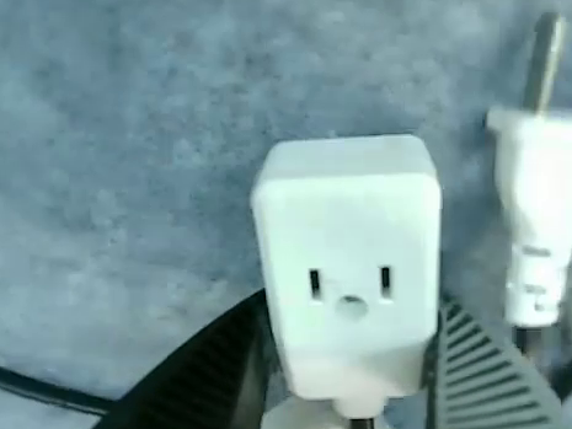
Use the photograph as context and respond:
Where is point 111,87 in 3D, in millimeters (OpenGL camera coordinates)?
(-32, 23, -106)

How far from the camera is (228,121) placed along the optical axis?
4.21 inches

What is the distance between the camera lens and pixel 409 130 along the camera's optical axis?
10.4cm

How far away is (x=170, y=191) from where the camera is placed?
116 mm

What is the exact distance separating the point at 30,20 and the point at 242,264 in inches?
2.40

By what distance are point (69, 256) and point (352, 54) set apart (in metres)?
0.076

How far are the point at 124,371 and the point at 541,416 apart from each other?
0.331ft

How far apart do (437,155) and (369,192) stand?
0.064 feet

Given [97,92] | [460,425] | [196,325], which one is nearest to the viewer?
[460,425]

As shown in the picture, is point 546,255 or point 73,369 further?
point 73,369

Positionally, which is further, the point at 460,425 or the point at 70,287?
the point at 70,287

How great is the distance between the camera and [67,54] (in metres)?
0.105

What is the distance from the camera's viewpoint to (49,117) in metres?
0.111

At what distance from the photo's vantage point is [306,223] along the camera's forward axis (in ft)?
0.326

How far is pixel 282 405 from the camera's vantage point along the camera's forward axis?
0.142m

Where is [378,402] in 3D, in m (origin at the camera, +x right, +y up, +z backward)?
(0.020, -0.041, -0.119)

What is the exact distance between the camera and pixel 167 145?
0.364 feet

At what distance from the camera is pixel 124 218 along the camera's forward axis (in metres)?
0.120

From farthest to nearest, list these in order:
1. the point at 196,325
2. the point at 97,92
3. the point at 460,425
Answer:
the point at 196,325
the point at 97,92
the point at 460,425

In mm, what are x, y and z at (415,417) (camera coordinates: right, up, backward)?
(34, -54, -144)

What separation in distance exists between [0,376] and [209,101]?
9.7 cm

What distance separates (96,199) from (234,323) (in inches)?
1.52

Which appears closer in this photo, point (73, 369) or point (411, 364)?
point (411, 364)
